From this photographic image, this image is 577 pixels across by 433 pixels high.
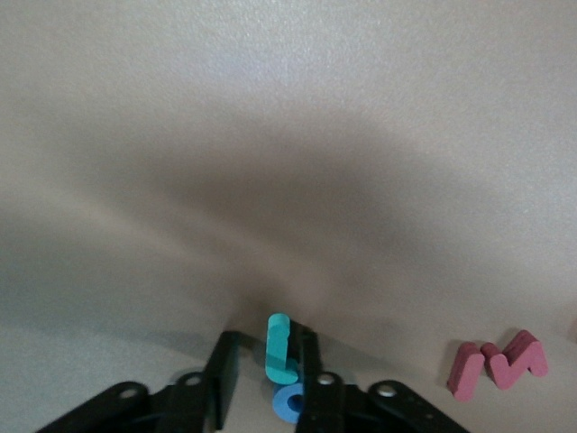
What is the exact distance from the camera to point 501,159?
0.425ft

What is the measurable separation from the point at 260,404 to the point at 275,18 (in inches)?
6.47

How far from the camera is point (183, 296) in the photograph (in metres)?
0.146

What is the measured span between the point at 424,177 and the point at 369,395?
79 mm

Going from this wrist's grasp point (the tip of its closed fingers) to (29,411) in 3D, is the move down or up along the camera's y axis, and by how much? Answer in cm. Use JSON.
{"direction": "down", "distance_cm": 2.9}

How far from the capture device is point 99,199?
13.1cm

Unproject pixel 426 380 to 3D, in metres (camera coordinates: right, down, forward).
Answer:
(0.065, 0.076, 0.166)

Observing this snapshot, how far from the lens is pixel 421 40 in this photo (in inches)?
4.52

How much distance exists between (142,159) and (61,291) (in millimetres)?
69

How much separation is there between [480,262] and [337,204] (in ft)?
0.217

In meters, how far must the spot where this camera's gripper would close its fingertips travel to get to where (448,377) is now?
0.087

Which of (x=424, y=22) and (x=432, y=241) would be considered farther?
(x=432, y=241)

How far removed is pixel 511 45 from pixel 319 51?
0.065 metres

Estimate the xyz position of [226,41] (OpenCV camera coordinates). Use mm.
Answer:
(-21, -59, 113)

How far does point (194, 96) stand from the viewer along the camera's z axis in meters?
0.119

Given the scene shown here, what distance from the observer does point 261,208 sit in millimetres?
134

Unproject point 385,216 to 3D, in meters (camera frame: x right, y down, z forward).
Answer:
(0.037, -0.001, 0.136)

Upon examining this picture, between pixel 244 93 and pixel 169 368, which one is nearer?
pixel 244 93

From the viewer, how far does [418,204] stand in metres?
0.135

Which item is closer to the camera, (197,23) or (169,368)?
(197,23)

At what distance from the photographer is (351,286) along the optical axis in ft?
0.481

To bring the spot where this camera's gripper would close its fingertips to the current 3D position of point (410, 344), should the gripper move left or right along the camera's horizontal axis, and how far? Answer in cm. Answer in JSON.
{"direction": "right", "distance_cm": 6.5}

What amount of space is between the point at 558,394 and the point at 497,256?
0.089 metres

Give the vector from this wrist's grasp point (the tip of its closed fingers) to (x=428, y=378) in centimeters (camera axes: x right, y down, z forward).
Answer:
(7.6, 1.3, 0.1)

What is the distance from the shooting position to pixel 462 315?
0.154m
